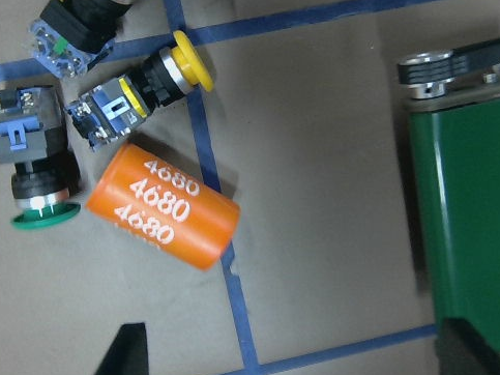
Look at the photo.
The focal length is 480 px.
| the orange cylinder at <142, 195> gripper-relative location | 74 mm to the left, 25 mm up, 107 mm forward |
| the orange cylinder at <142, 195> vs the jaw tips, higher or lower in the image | higher |
